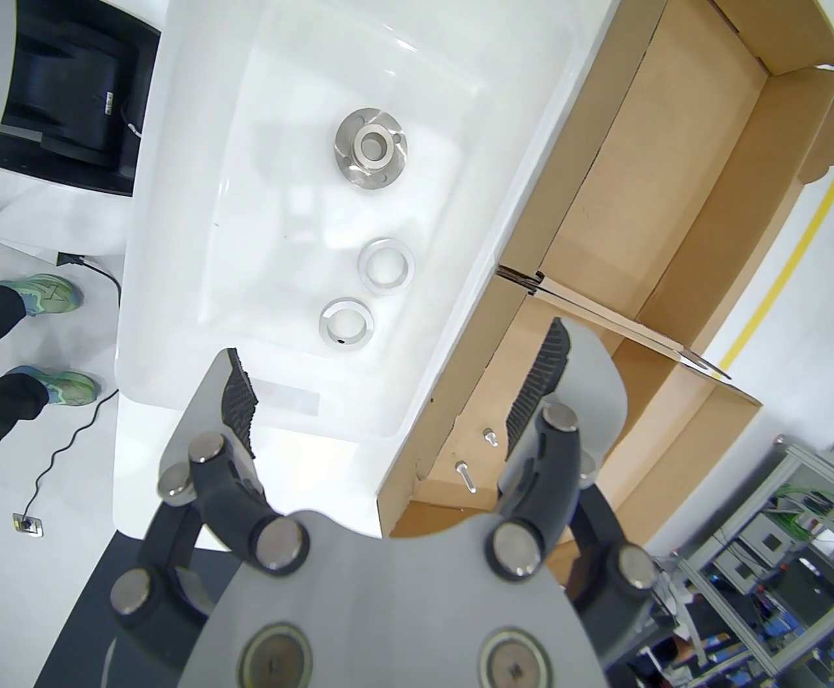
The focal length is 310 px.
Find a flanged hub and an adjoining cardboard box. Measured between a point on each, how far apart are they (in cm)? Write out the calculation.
Flanged hub: at (371, 149), depth: about 22.7 cm
Adjoining cardboard box: at (485, 366), depth: about 27.0 cm
Gap across the image: about 18.9 cm
Depth gap = 27.0 - 22.7 = 4.3 cm
Total distance = sqrt(gap across the image^2 + depth gap^2) = sqrt(18.9^2 + 4.3^2) = 19.4 cm
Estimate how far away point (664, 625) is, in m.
1.775
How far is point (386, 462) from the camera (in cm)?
38.0
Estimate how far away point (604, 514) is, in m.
0.077
